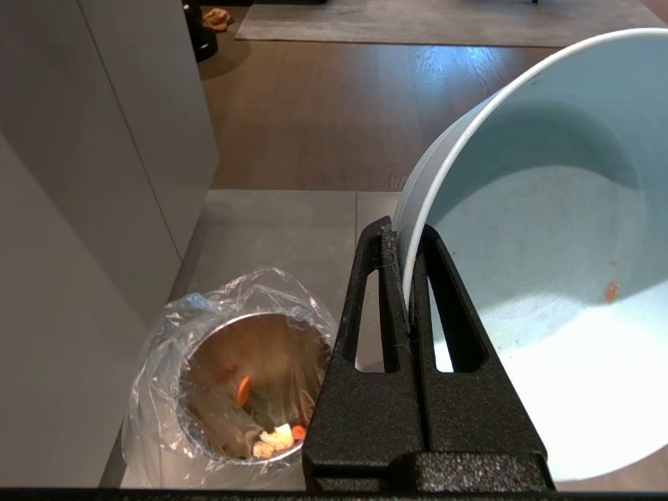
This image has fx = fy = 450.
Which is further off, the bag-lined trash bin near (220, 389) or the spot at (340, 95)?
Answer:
the spot at (340, 95)
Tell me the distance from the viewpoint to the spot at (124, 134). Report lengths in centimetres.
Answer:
68.1 centimetres
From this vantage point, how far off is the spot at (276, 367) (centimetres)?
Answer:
64.4 centimetres
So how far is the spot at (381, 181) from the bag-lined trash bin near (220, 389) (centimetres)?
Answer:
77.2 centimetres
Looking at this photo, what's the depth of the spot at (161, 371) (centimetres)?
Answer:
51.1 centimetres
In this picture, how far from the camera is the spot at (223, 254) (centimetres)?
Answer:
105.0 centimetres
